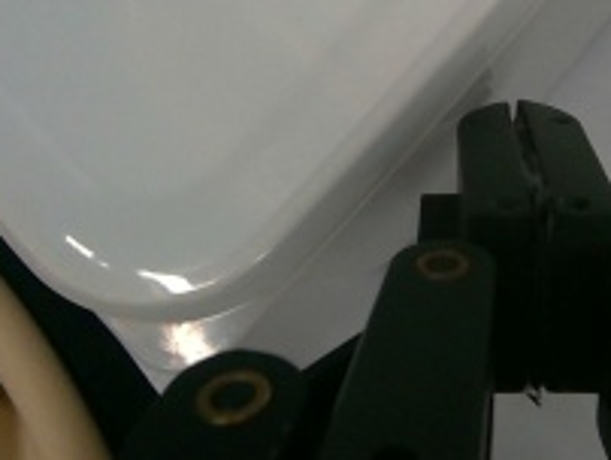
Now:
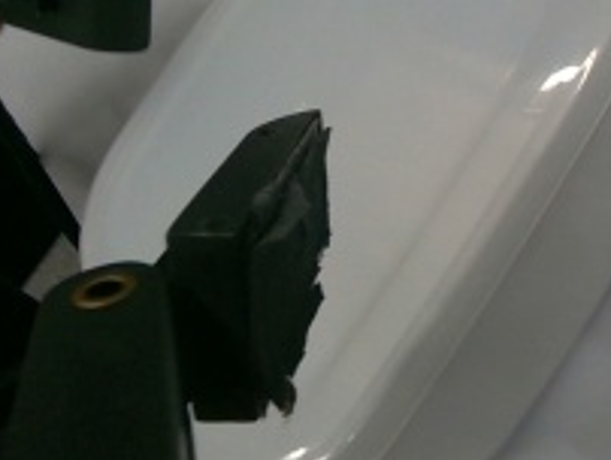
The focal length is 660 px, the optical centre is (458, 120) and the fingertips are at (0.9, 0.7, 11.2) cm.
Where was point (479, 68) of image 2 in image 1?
out of view
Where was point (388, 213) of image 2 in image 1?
[301, 1]
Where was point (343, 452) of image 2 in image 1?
[245, 273]
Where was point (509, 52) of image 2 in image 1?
out of view
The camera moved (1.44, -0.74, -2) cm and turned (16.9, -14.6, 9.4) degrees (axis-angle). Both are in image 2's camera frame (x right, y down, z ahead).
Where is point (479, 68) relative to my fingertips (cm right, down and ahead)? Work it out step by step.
In image 1: out of view, so can't triangulate
Depth by eye: about 11.6 cm
Right of the camera = (x - centre x) * depth / focal length = (479 - 458) * 11.6 / 660 = 0.4 cm
Down from the camera = (y - centre y) * depth / focal length = (68 - 120) * 11.6 / 660 = -0.9 cm
Offset = (right, down, depth) - fingertips = (0.4, -0.9, 11.6) - (0.9, 0.7, 11.2) = (-0.5, -1.6, 0.4) cm
If I closed now, would that point be between the fingertips? maybe
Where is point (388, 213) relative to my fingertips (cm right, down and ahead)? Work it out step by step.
In image 1: (301, 1)
Lens distortion: small
Without the rotation = (301, 1) rotated by (-16.9, 14.6, -9.4) degrees = (472, 211)
Shift in x = 472 - 388 = 84 px
Pixels from centre = 472 - 458 = 14 px
Depth = (focal length * move right - pixels from centre * move ahead) / shift = (660 * 1.44 - 14 * (-2)) / 84 = (950.4 - (-28)) / 84 = 978.4 / 84 = 11.6 cm
Right of the camera = (x - centre x) * depth / focal length = (388 - 458) * 11.6 / 660 = -1.2 cm
Down from the camera = (y - centre y) * depth / focal length = (213 - 120) * 11.6 / 660 = 1.6 cm
Offset = (right, down, depth) - fingertips = (-1.2, 1.6, 11.6) - (0.9, 0.7, 11.2) = (-2.1, 0.9, 0.4) cm
If I closed now, would that point be between the fingertips? maybe
